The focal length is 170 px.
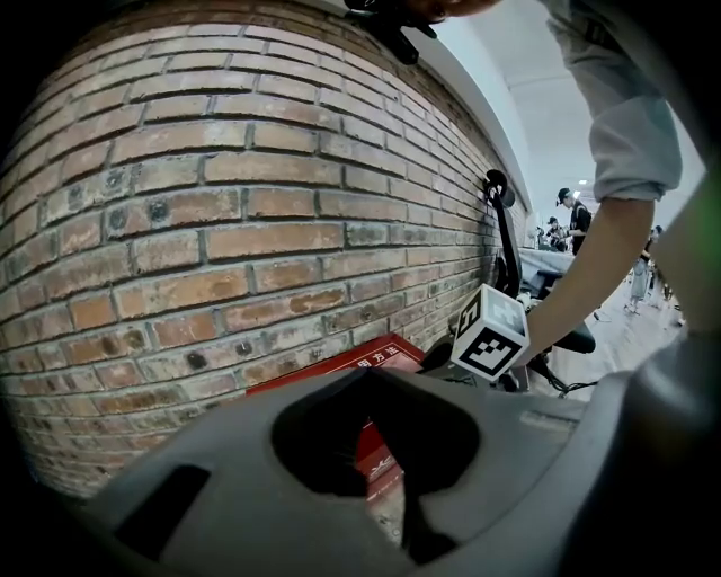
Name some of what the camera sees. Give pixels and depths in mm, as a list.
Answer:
- box (376, 357): 344 mm

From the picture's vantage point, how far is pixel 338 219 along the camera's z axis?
1.022 feet

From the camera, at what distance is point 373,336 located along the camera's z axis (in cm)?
43.0

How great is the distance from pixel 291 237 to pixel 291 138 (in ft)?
0.583

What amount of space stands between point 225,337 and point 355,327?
263 millimetres

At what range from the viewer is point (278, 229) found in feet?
0.831

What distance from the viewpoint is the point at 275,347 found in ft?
0.936

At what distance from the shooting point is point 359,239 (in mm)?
349

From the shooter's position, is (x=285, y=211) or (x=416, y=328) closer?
(x=285, y=211)

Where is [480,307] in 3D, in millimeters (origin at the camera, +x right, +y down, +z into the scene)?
(128, 23, 164)

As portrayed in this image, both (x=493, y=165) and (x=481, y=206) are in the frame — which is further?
(x=493, y=165)

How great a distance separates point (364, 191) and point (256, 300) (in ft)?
0.976

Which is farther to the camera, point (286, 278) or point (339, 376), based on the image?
point (286, 278)

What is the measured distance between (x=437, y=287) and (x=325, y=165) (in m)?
0.508

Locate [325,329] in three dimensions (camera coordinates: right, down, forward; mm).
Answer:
(-79, 90, 342)

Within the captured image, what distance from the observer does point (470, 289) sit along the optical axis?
784 millimetres

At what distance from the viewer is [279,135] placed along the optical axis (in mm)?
212

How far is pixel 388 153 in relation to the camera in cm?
34.4
